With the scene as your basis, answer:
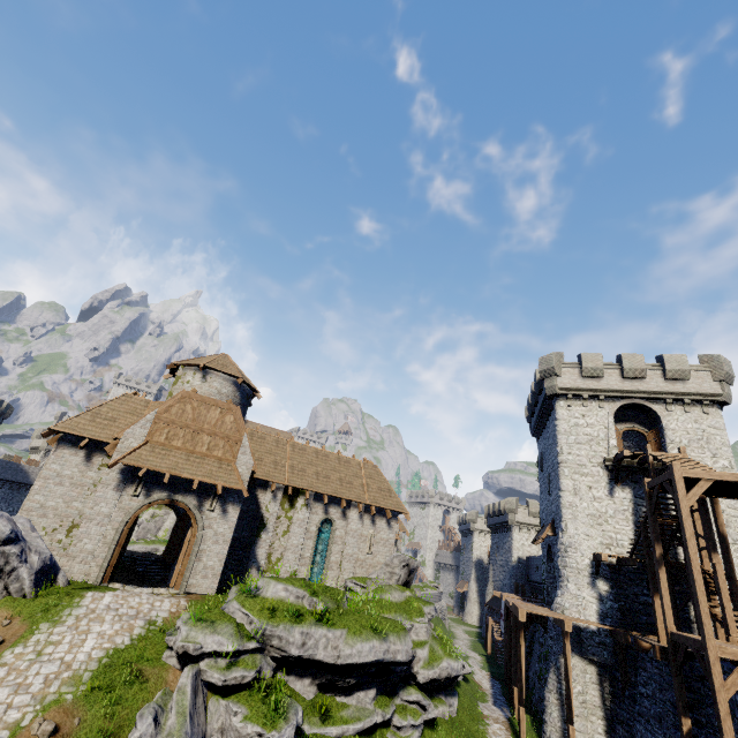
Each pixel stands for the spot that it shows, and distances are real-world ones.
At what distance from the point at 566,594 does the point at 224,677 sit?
19.4 m

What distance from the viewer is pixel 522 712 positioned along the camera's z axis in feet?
61.1

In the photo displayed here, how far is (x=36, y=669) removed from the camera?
10375 mm

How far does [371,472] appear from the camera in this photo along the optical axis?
28266 millimetres

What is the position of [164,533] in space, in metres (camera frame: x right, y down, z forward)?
(-28.08, 22.54, 50.62)

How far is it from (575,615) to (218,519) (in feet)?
66.9

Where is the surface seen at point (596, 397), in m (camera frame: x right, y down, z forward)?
(16.34, 2.03, 26.47)

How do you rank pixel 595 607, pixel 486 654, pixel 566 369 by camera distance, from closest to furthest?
pixel 595 607
pixel 566 369
pixel 486 654

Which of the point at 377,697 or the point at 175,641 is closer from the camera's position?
the point at 175,641

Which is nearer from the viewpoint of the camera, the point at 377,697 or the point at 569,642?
the point at 377,697

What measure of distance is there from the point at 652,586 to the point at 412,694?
12.1 meters

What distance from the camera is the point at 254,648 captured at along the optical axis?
12.6 meters

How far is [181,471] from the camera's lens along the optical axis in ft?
58.8

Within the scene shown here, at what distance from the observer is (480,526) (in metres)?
65.8

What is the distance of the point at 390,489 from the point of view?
91.4 ft

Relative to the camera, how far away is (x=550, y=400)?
28.1 metres

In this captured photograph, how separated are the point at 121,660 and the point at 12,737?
2821 millimetres

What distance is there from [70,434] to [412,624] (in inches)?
774

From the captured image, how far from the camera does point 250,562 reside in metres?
21.2

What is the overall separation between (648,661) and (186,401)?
2524 centimetres

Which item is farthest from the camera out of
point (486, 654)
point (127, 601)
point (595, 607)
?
point (486, 654)

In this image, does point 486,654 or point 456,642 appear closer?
point 486,654

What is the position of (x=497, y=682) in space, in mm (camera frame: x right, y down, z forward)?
(9941, 24207, 28531)
